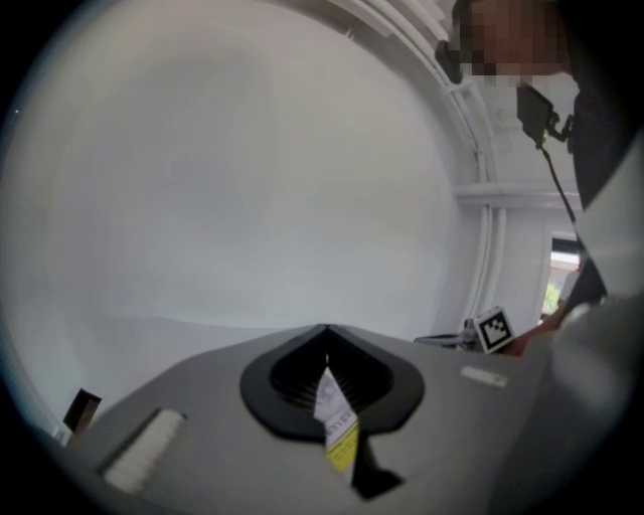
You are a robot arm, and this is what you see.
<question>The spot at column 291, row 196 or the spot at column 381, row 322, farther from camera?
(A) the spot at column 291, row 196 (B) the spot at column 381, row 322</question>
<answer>(B) the spot at column 381, row 322</answer>
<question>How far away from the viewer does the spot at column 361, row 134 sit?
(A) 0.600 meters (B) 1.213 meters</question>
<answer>(A) 0.600 meters</answer>
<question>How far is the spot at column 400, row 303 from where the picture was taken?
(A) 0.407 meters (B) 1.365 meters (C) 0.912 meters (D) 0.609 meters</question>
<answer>(C) 0.912 meters</answer>
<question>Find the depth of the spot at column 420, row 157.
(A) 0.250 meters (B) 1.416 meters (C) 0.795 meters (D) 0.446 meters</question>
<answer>(C) 0.795 meters</answer>
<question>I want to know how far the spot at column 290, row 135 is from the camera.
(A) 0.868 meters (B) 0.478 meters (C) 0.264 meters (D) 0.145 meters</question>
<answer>(B) 0.478 meters</answer>
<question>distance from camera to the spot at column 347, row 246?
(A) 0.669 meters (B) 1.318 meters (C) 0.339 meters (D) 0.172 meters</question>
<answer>(A) 0.669 meters</answer>
